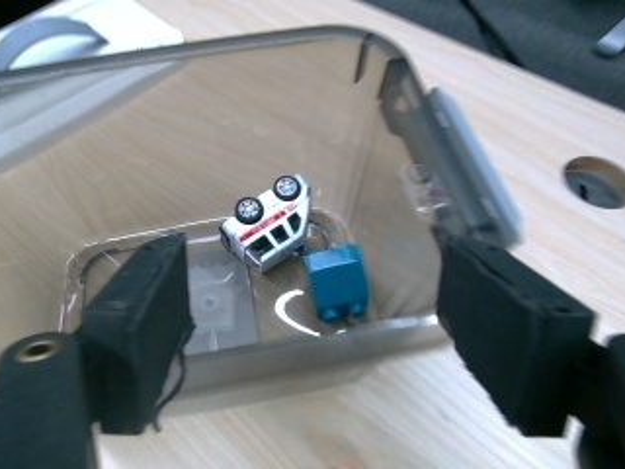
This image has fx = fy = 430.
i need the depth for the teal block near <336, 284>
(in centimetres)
24.8 centimetres
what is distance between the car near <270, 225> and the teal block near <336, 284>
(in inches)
2.0 inches
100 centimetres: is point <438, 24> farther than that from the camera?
yes
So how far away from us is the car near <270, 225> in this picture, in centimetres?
25.2 centimetres
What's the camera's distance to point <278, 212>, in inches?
10.0 inches
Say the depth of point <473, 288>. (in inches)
3.4 inches
